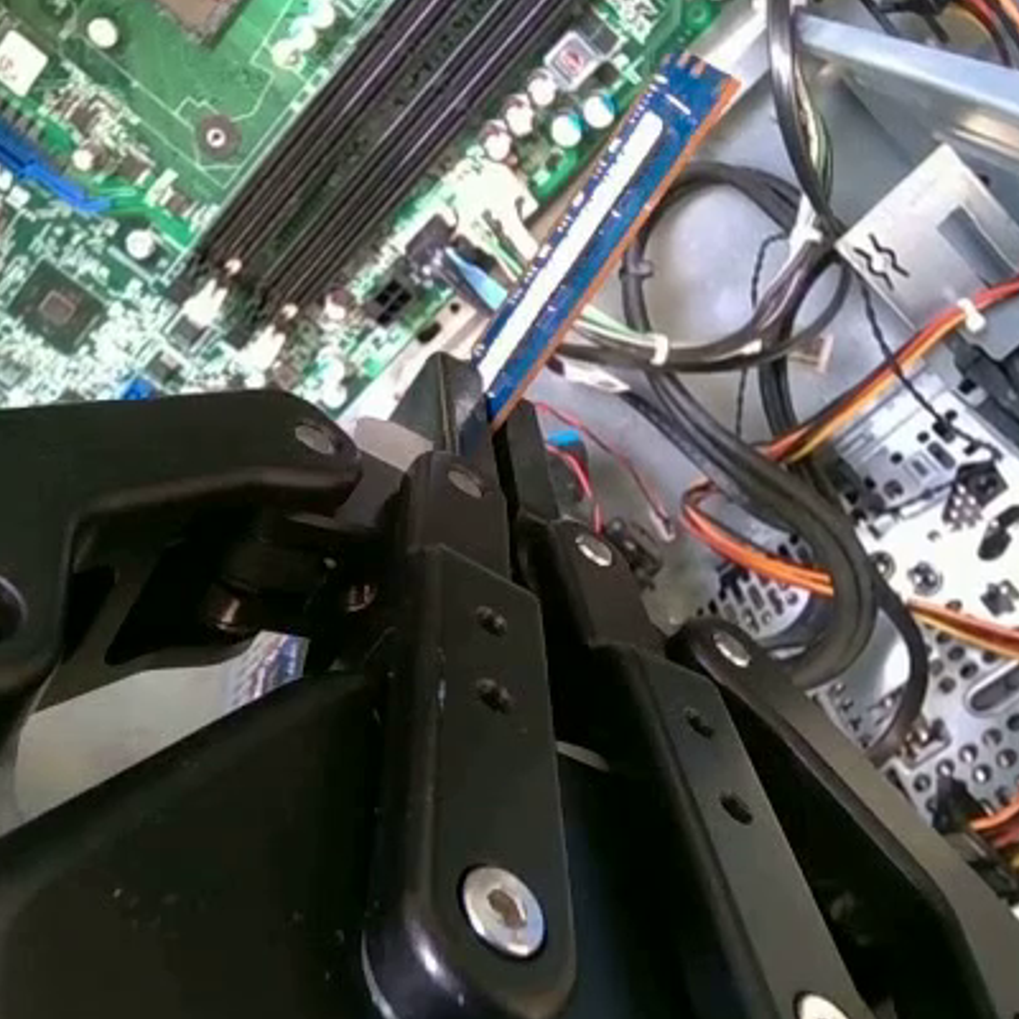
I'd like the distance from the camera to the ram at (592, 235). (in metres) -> About 0.164 m.
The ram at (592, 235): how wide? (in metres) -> About 0.011 m.
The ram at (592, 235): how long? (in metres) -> About 0.064 m.
